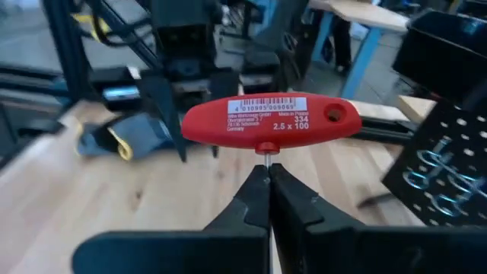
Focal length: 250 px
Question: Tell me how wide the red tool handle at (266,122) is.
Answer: 1.0 inches.

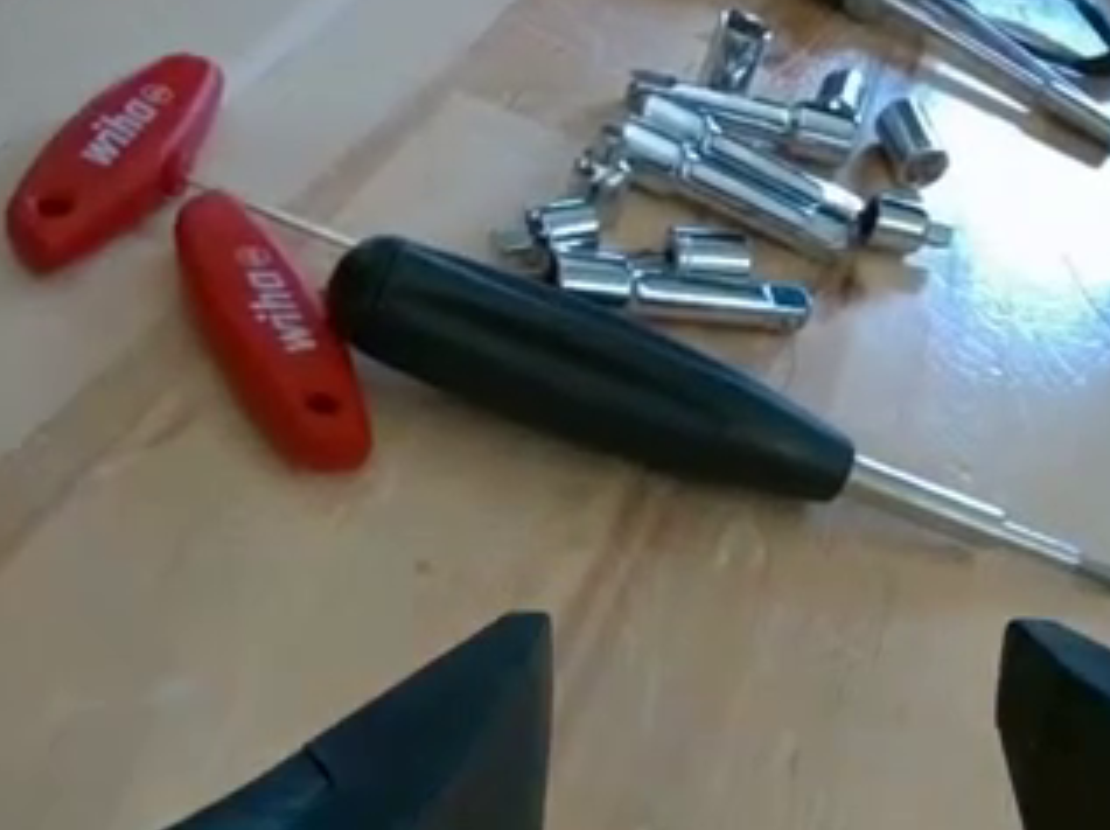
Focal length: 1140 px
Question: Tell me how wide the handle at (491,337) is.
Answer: 1.1 inches.

